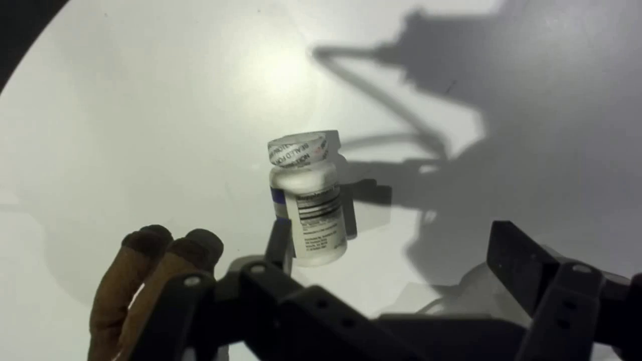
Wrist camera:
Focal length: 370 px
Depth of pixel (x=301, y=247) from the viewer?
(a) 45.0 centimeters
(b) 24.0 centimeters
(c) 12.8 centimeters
(b) 24.0 centimeters
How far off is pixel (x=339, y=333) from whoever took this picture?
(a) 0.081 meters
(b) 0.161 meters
(a) 0.081 meters
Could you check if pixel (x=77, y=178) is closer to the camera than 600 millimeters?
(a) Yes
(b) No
(a) Yes
